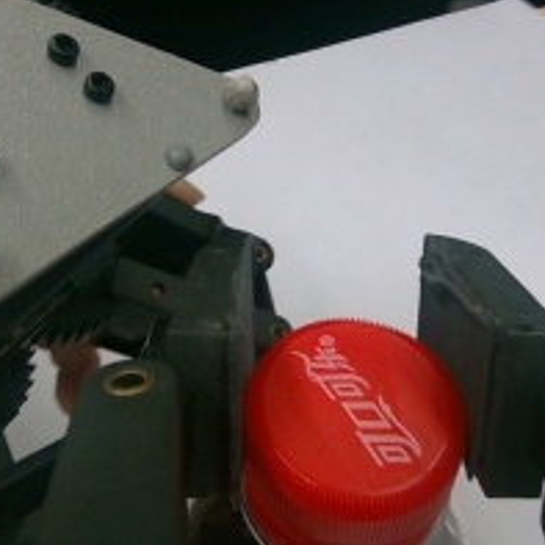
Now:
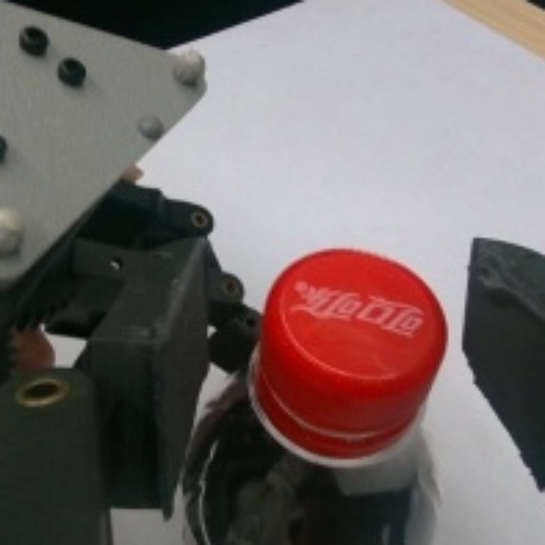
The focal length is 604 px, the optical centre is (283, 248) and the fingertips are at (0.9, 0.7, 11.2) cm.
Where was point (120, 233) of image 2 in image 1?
[167, 258]
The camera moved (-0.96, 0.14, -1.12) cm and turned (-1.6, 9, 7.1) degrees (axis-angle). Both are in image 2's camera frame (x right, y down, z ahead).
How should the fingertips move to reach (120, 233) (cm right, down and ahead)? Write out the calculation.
Match in image 1: (167, 258)
Lens distortion: small
Corrected for the turn = (167, 258) rotated by (1.6, -9, -7.1) degrees = (66, 262)
Parallax in x = 66 - 120 = -54 px
Pixels from centre = 66 - 283 = -217 px
Depth = (focal length × move right - pixels from centre × move ahead) / parallax = (604 × (-0.96) - (-217) × (-1.12)) / (-54) = (-579.84 - 243.04) / (-54) = -822.88 / (-54) = 15.2 cm
Right of the camera = (x - centre x) × depth / focal length = (120 - 283) × 15.2 / 604 = -4.1 cm
Down from the camera = (y - centre y) × depth / focal length = (233 - 248) × 15.2 / 604 = -0.4 cm
Offset = (right, down, depth) - fingertips = (-4.1, -0.4, 15.2) - (0.9, 0.7, 11.2) = (-5.0, -1.1, 4.0) cm
Would closing now pinch that exact spot? no
